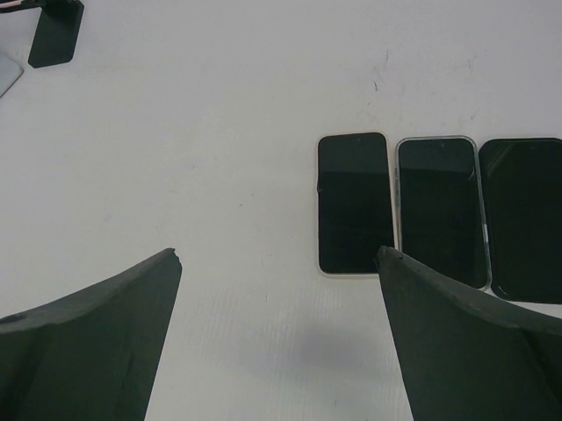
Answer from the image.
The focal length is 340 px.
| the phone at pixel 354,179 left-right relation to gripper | right |
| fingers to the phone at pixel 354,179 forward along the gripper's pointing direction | 6.5 inches |
